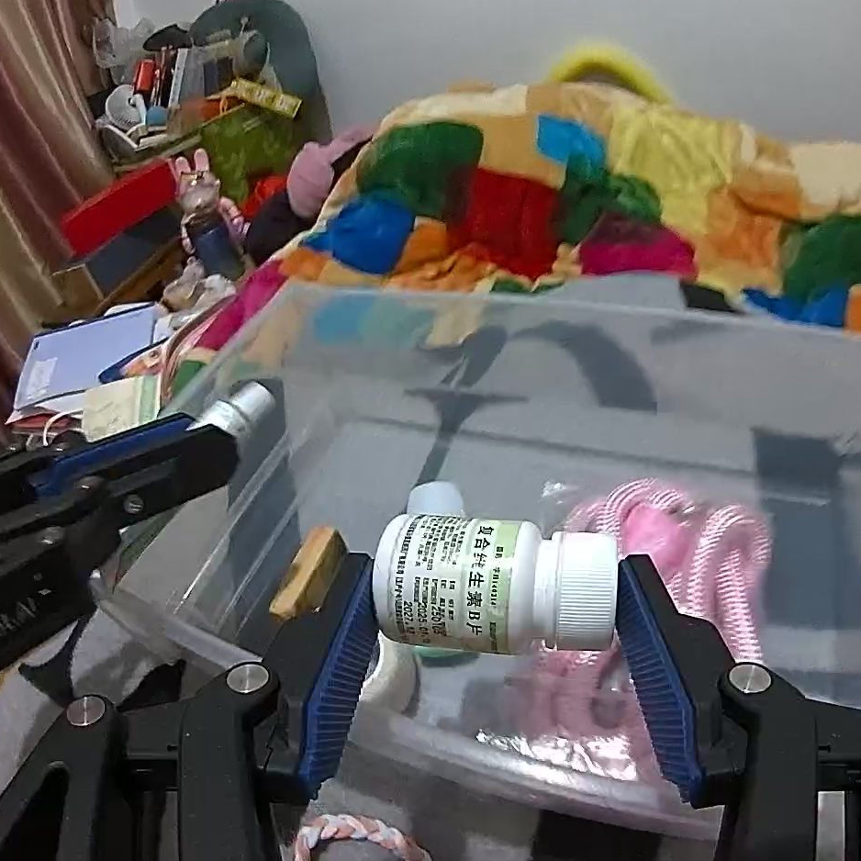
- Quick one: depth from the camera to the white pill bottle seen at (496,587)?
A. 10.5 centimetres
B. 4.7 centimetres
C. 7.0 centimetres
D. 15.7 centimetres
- A
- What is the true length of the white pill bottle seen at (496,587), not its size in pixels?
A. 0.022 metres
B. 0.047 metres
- B
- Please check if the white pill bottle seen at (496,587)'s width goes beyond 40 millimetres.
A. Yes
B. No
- B
